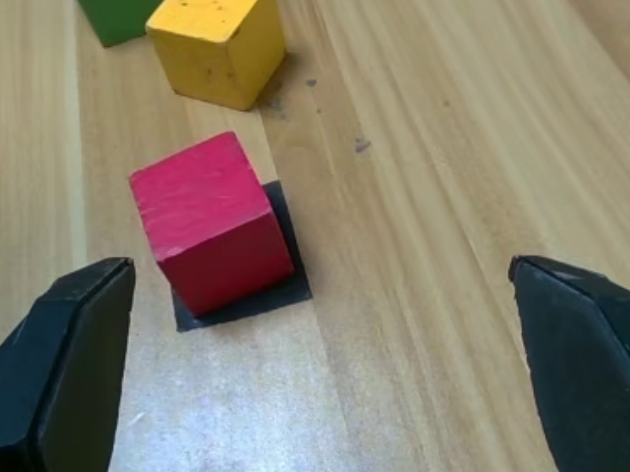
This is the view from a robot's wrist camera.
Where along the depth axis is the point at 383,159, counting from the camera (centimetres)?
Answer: 26.7 centimetres
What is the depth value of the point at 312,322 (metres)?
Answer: 0.231 metres
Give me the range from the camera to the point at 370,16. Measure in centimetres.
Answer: 31.5 centimetres
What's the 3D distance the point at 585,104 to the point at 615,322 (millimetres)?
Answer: 191 millimetres
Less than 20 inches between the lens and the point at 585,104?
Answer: yep
